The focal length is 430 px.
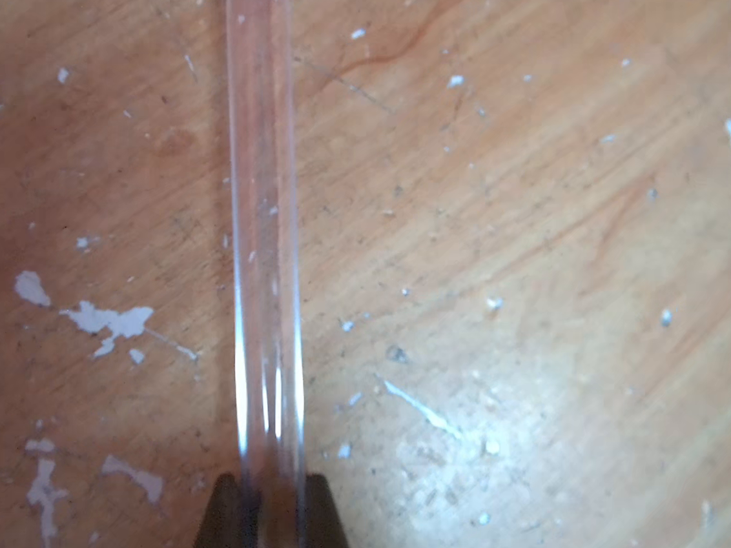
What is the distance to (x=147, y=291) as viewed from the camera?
0.310 feet

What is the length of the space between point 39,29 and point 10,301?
0.063 metres

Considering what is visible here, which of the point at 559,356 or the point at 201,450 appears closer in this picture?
the point at 201,450

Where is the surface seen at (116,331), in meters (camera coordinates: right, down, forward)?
(-0.058, 0.013, 0.092)

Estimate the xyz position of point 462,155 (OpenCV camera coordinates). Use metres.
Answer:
(0.023, -0.028, 0.114)

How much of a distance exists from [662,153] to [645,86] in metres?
0.017

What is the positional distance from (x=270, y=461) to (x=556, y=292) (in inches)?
3.07

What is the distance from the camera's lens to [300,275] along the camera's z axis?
103 millimetres

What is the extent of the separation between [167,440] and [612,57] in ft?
0.467

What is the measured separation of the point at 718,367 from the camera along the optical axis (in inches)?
4.92

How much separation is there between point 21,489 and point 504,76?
0.485 feet

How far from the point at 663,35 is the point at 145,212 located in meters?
0.140

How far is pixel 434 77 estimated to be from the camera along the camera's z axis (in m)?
0.113

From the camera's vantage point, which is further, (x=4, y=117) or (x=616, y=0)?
(x=616, y=0)

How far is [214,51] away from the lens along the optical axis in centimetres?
10.1

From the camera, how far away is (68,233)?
9.1 cm

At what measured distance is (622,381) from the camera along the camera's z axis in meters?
0.119

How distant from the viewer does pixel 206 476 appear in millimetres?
95

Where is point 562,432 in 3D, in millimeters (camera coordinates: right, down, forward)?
(44, 35, 115)

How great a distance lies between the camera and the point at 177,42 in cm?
9.9
